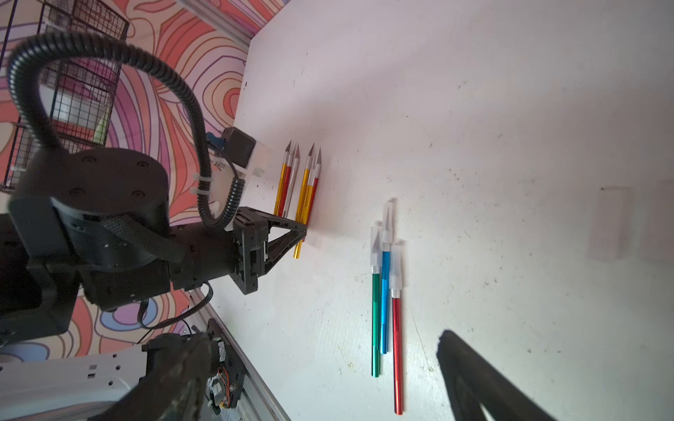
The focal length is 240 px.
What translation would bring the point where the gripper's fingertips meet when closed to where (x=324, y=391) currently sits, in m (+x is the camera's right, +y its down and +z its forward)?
(-0.002, 0.155, 0.191)

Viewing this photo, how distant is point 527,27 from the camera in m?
0.20

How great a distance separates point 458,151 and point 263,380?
1.350 feet

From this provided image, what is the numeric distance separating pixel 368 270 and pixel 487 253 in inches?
4.69

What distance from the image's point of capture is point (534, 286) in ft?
0.55

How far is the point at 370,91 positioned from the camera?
31.4 centimetres

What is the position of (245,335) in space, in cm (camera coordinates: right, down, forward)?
(-15.0, 21.9, 44.3)

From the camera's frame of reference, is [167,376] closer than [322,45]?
Yes

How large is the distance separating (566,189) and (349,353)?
0.24 meters

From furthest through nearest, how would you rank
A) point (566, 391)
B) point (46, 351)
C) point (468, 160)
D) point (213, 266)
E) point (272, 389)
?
point (46, 351), point (272, 389), point (213, 266), point (468, 160), point (566, 391)

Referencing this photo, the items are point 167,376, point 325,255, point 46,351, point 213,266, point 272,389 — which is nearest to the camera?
point 167,376

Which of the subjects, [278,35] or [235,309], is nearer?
[235,309]

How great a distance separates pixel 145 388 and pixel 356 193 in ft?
0.86

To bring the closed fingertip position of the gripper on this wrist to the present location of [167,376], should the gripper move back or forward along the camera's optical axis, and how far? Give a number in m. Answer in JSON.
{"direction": "back", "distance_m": 0.029}

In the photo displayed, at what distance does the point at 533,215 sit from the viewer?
17.3cm

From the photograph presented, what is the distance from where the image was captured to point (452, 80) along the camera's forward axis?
0.23 meters

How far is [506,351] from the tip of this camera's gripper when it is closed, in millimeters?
158

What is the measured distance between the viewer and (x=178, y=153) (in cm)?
66.9

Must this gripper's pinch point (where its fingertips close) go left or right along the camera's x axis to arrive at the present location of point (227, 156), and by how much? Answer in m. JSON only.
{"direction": "left", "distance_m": 0.097}

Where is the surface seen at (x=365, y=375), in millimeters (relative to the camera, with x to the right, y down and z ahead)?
(43, 164, 250)

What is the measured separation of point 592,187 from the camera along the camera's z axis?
154 millimetres

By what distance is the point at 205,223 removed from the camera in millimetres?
232

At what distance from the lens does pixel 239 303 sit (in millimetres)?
482

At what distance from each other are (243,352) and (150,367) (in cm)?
14.5

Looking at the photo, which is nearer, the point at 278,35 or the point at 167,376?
the point at 167,376

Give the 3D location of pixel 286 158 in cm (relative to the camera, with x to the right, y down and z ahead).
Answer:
(-7.0, -8.8, 42.8)

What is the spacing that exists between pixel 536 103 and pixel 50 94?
69.8cm
